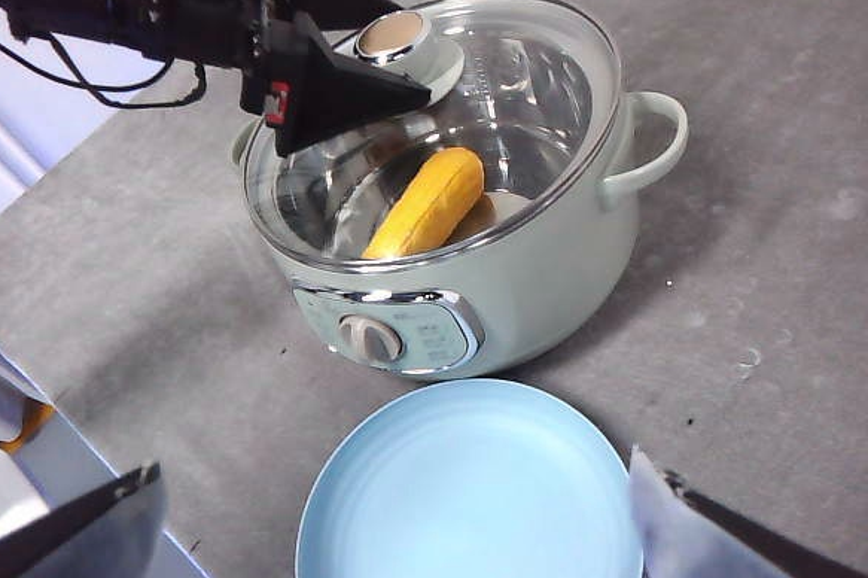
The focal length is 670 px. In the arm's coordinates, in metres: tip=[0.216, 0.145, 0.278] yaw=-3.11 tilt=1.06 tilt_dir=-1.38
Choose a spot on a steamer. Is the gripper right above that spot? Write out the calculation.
Steamer: at (511, 309)
Spot straight below the gripper: below the image
Gap right in the image: about 0.016 m
Gap up in the image: about 0.194 m
Image right, in the arm's axes = (cos(yaw), sin(yaw)) = (cos(-3.11), sin(-3.11)) = (-1.000, -0.032)
Image up, in the arm's axes = (-sin(yaw), cos(yaw)) = (0.032, -1.000)
Move = gap right * image right + gap up * image up = 0.016 * (-1.000, -0.032) + 0.194 * (0.032, -1.000) = (-0.010, -0.195) m
Goal = tip + move = (0.216, 0.145) + (-0.010, -0.195) = (0.206, -0.050) m
Length of the move = sqrt((-0.010)^2 + (-0.195)^2) = 0.195 m
Lined up (within 0.02 m)? 0.195 >= 0.02, so no
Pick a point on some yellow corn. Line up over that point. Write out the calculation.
Yellow corn: at (429, 201)
Spot straight below the gripper: below the image
Gap right in the image: about -0.028 m
Gap up in the image: about 0.292 m
Image right, in the arm's axes = (cos(yaw), sin(yaw)) = (cos(-3.11), sin(-3.11)) = (-1.000, -0.032)
Image up, in the arm's axes = (-sin(yaw), cos(yaw)) = (0.032, -1.000)
Move = gap right * image right + gap up * image up = -0.028 * (-1.000, -0.032) + 0.292 * (0.032, -1.000) = (0.037, -0.291) m
Goal = tip + move = (0.216, 0.145) + (0.037, -0.291) = (0.253, -0.146) m
Length of the move = sqrt(0.037^2 + (-0.291)^2) = 0.293 m
Lined up before moving (within 0.02 m)? 0.293 >= 0.02, so no
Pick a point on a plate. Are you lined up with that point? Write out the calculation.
Plate: at (474, 534)
Spot straight below the gripper: below the image
Gap right in the image: about -0.027 m
Gap up in the image: about 0.098 m
Image right, in the arm's axes = (cos(yaw), sin(yaw)) = (cos(-3.11), sin(-3.11)) = (-1.000, -0.032)
Image up, in the arm's axes = (-sin(yaw), cos(yaw)) = (0.032, -1.000)
Move = gap right * image right + gap up * image up = -0.027 * (-1.000, -0.032) + 0.098 * (0.032, -1.000) = (0.030, -0.097) m
Goal = tip + move = (0.216, 0.145) + (0.030, -0.097) = (0.246, 0.048) m
Length of the move = sqrt(0.030^2 + (-0.097)^2) = 0.102 m
Lined up (within 0.02 m)? 0.102 >= 0.02, so no
